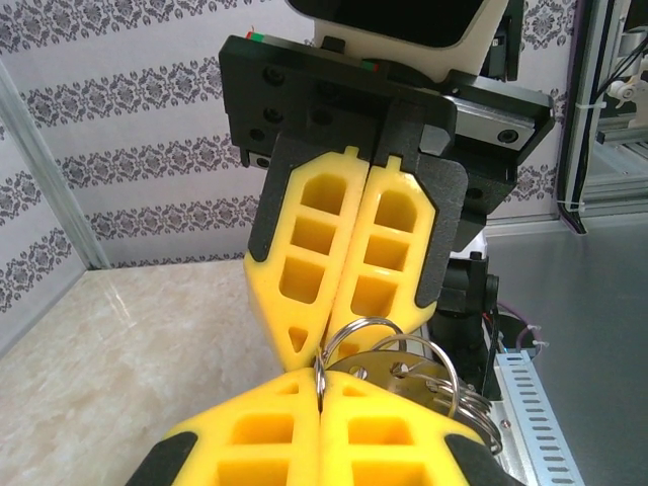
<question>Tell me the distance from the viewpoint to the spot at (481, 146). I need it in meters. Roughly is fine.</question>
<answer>0.13 m</answer>
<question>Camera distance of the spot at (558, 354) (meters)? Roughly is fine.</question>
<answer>0.49 m</answer>
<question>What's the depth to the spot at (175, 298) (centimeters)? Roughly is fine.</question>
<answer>74 cm</answer>
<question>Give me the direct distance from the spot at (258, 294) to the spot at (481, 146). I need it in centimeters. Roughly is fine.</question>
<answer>9 cm</answer>
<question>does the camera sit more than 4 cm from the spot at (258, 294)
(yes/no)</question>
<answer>yes</answer>
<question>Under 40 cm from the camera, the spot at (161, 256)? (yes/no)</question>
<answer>no</answer>
